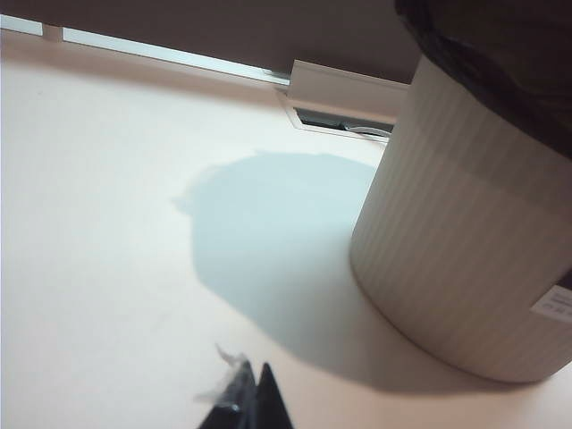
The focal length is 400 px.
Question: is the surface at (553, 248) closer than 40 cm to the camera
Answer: yes

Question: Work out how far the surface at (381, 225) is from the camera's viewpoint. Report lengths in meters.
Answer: About 0.285 m.

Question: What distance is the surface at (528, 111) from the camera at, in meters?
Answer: Around 0.176 m.

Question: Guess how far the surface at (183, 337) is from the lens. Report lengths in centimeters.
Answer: 24.1 cm or so.

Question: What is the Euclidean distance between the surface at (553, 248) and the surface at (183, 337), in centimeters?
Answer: They're about 20.9 cm apart.

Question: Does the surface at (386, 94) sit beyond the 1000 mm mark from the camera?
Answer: no

